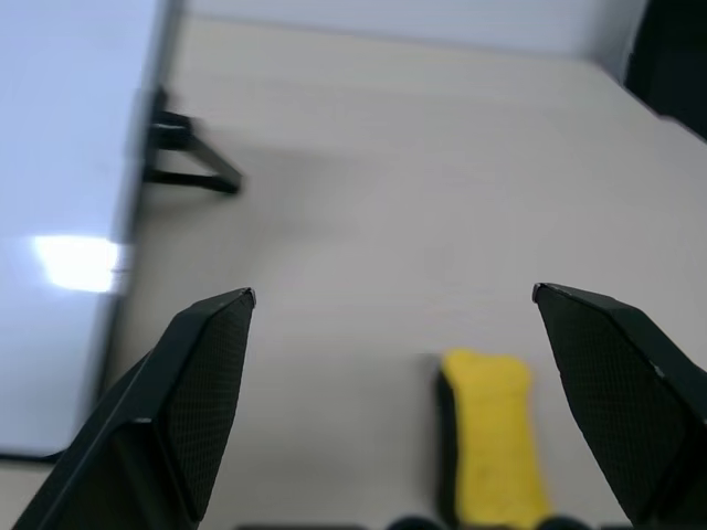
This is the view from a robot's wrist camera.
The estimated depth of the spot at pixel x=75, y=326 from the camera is 162 mm.
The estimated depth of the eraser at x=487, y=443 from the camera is 180 mm.
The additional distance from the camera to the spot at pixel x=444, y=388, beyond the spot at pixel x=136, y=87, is 33 mm.
